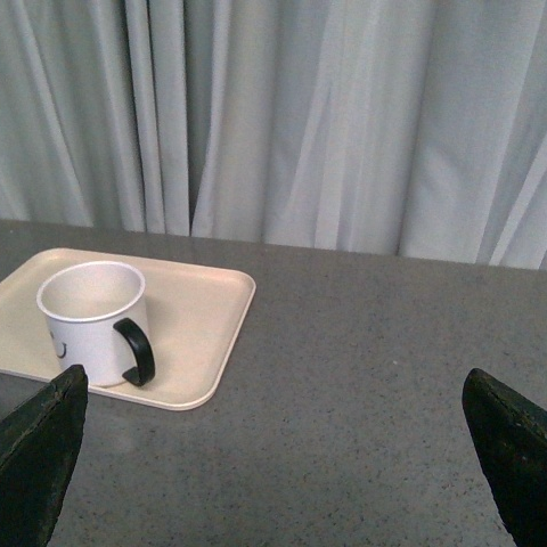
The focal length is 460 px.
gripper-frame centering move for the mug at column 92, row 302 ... Left 15.5 centimetres, down 17.8 centimetres
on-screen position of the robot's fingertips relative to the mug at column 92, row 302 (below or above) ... Below
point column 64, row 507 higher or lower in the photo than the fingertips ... Lower
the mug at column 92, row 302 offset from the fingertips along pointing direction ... 30.5 centimetres
